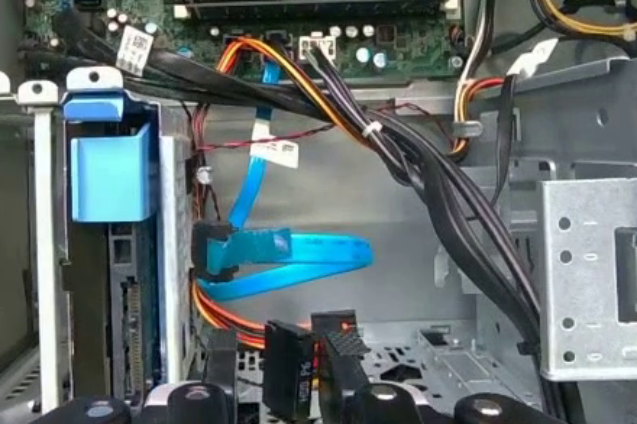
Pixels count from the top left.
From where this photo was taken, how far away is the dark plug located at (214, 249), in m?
0.249 m.

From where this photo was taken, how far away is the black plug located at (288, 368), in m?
0.155 m.

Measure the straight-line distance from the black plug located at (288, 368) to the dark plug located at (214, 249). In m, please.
0.098 m.

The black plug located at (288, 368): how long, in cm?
2.5 cm.

